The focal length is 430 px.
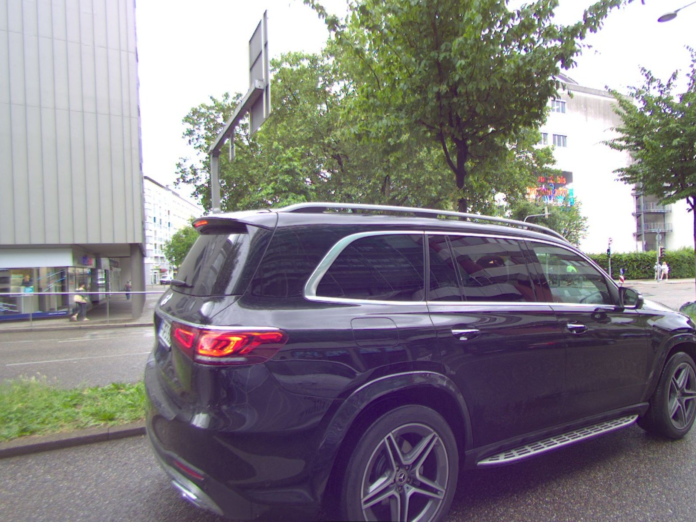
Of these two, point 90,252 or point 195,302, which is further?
point 90,252

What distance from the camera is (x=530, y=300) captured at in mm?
2954

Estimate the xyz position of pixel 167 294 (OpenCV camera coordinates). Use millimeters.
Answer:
(-1012, 183, 2437)

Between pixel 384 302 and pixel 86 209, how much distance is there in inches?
871

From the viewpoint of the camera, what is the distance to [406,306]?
2571 mm

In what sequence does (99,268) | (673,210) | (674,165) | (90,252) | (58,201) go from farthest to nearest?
(673,210) > (99,268) > (90,252) > (58,201) > (674,165)

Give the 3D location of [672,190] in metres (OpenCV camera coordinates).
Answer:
(8.99, -1.86, 11.62)

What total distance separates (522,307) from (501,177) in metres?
24.1

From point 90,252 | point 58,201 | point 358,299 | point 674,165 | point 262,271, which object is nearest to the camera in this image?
point 262,271

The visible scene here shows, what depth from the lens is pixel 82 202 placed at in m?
20.4

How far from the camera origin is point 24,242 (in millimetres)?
19869

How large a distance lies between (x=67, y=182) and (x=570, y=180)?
5913 centimetres

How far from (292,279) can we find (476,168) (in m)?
6.07

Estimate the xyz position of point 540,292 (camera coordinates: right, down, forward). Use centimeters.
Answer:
(132, 21, 291)

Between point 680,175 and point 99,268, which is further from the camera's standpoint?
point 99,268

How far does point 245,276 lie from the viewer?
2.09 meters

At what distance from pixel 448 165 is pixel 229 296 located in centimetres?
553

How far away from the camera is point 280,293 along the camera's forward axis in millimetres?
2083

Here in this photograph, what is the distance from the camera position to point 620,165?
1263 cm

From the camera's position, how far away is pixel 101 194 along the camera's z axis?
2070 cm

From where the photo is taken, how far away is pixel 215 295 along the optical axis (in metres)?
2.08

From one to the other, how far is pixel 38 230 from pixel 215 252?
21903mm
